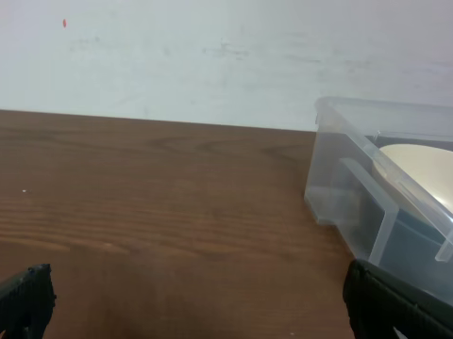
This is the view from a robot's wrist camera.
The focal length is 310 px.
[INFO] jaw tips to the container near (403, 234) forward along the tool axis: 12 centimeters
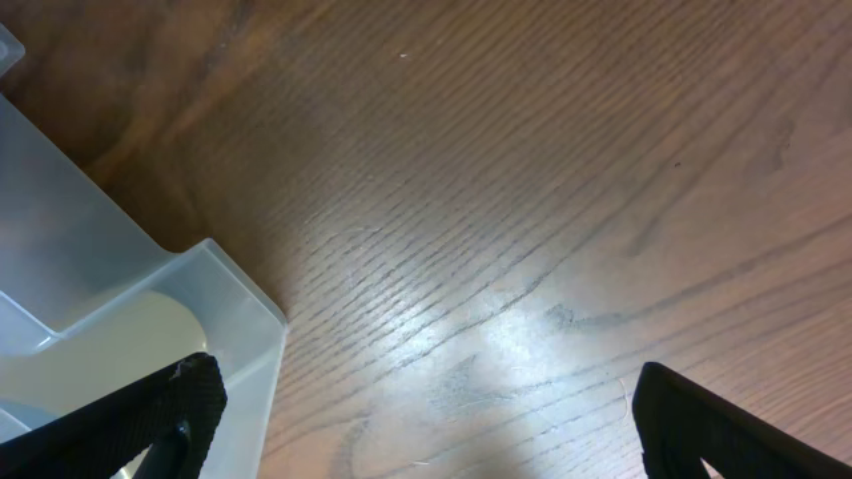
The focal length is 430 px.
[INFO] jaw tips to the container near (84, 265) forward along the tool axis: 11 centimeters
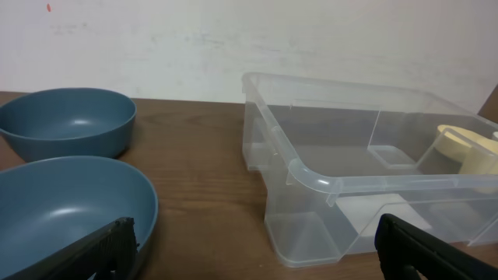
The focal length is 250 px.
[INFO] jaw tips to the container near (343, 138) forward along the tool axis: 37 centimeters
